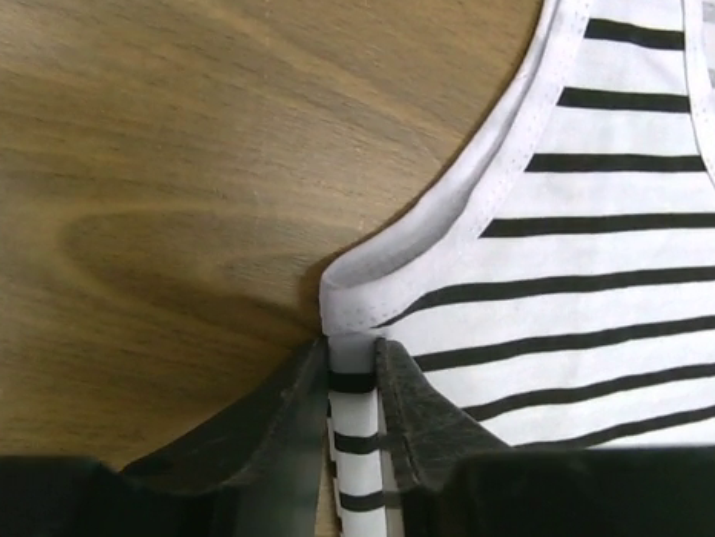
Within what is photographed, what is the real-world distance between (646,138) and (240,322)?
127 millimetres

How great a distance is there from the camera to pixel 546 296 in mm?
170

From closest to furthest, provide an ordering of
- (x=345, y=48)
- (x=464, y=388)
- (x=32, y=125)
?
(x=32, y=125), (x=345, y=48), (x=464, y=388)

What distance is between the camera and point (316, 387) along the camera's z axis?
12.2 centimetres

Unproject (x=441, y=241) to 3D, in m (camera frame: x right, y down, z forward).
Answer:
(0.021, -0.007, 0.153)

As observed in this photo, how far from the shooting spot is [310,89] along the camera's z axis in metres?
0.137

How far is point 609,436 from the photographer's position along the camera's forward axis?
0.632 feet

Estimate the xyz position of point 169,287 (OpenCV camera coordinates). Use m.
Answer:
(-0.042, 0.004, 0.134)

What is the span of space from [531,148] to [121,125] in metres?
0.100

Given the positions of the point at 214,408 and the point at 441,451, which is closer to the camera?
the point at 441,451

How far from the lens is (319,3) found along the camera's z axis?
0.134 m

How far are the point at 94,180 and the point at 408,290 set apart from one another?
7.5cm

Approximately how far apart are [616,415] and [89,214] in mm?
166

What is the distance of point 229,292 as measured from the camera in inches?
5.50

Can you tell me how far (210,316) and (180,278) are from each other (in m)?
0.011

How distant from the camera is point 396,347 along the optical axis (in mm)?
133

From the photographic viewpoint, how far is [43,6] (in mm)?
115

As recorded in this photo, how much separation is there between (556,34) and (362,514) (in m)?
0.138

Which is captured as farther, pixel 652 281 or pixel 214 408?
pixel 652 281

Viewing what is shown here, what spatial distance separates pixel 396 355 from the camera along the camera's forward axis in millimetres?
126

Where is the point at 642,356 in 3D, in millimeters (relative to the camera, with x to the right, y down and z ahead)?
(93, 29, 192)

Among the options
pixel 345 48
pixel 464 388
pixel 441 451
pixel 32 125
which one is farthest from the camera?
pixel 464 388
